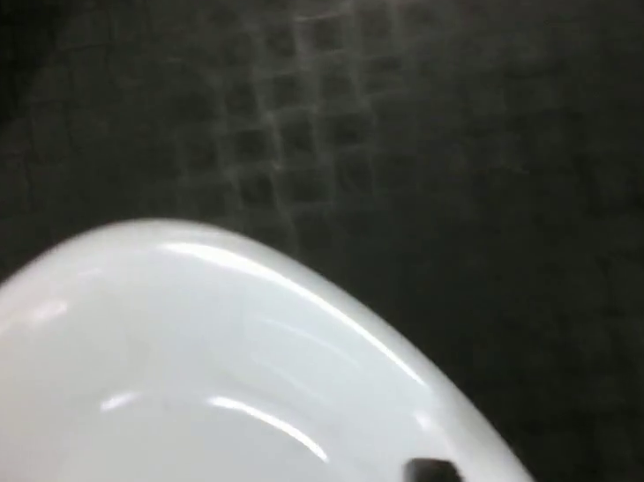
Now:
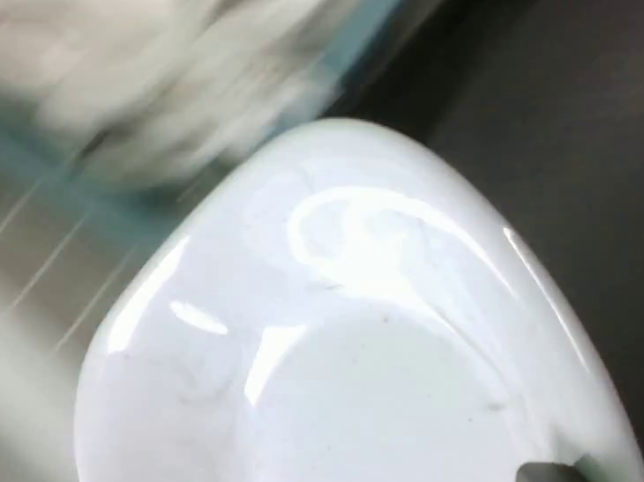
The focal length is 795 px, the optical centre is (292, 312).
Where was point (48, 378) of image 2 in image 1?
out of view
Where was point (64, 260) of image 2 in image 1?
out of view
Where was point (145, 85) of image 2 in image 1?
out of view
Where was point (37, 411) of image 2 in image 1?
out of view
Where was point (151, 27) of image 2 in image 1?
out of view
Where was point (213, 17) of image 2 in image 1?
out of view
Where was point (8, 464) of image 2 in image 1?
out of view
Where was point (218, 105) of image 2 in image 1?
out of view
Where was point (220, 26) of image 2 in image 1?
out of view
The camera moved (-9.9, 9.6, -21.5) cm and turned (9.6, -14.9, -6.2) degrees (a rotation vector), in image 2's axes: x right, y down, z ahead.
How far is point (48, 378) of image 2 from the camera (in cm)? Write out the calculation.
Same point in image 1: out of view, so can't triangulate
Estimated depth ≈ 42.5 cm
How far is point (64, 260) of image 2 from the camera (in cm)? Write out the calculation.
Same point in image 1: out of view, so can't triangulate
Estimated depth ≈ 44.1 cm
